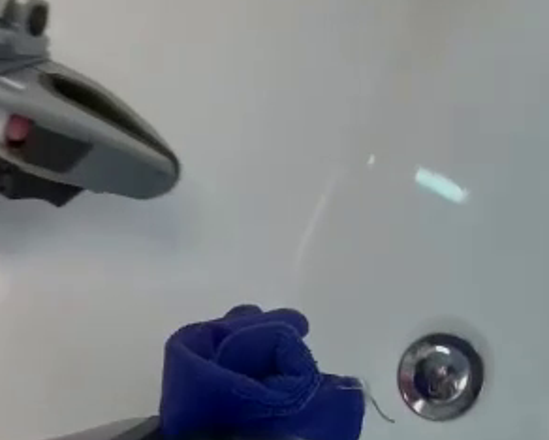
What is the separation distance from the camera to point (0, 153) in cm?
9.0

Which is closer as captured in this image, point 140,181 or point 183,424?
point 183,424

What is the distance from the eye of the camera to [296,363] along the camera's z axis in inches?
3.73

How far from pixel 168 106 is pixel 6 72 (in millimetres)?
174

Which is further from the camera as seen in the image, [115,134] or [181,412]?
[115,134]

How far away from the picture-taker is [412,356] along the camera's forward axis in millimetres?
230

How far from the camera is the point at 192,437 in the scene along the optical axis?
0.244 feet

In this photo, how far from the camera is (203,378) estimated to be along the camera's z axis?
3.07 inches

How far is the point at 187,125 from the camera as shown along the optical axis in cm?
26.7

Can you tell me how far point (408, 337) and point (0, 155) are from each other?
12.48 inches

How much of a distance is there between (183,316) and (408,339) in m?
0.202

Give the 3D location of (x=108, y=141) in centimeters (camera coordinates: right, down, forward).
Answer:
(-7.1, -3.8, 11.1)

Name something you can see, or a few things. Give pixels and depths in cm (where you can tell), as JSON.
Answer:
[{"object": "bunched blue cloth", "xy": [245, 369], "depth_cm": 9.0}, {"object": "round metal fitting", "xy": [439, 377]}]

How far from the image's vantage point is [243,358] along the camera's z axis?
3.59 inches

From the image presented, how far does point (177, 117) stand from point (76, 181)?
0.562 ft

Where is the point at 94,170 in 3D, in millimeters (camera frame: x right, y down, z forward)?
(-80, -26, 113)

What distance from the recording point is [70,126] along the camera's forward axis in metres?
0.098
